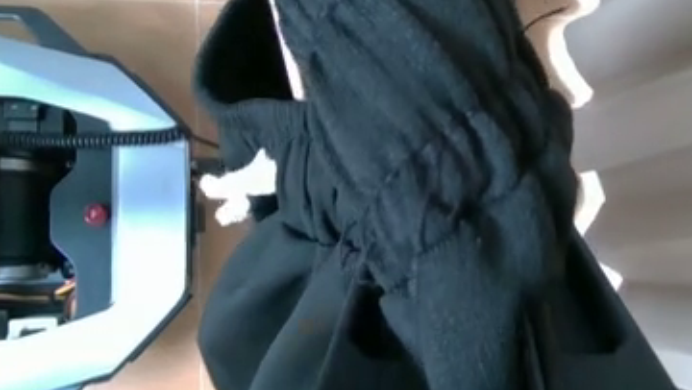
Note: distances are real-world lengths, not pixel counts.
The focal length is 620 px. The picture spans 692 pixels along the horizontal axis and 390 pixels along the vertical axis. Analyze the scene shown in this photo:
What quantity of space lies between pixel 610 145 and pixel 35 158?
101.5cm

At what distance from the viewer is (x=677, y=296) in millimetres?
1003

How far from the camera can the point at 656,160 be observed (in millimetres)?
1070

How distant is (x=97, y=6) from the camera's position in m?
1.152

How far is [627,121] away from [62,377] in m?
1.039

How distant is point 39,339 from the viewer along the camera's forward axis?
2.903 feet

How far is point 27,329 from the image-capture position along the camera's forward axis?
95.9 cm

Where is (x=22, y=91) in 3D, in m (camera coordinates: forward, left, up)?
(0.877, 0.431, 0.140)

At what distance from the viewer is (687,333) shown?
3.198 ft

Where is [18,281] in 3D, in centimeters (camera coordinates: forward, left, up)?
(95.1, 47.2, -12.6)

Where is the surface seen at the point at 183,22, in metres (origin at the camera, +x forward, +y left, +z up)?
(1.185, 0.297, 0.324)

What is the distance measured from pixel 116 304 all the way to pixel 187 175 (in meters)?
0.206

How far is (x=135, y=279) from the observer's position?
0.917 metres

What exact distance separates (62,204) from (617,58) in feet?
3.279

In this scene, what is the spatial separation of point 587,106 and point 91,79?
0.965m

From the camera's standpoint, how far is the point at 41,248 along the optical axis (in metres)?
0.944

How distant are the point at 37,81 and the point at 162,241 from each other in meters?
0.271

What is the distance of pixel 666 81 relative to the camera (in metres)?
1.007
